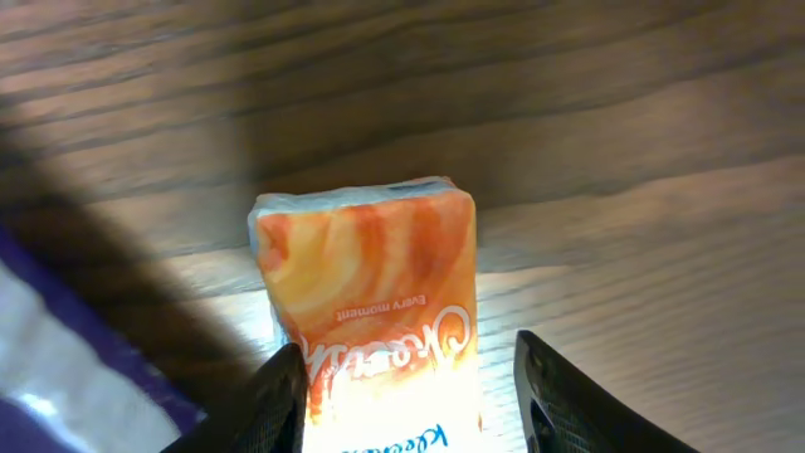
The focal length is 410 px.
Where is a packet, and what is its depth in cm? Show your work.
Location: (371, 277)
Edges: (279, 321), (475, 314)
Apparent span = √((475 - 279)² + (321 - 314)²) = 196 px
Physical span ≈ 4.4 cm
Depth = focal length × physical span / apparent span = 410 × 4.4 / 196 = 9.2 cm
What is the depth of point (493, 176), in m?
0.116
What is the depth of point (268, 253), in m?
0.086
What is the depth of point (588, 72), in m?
0.112
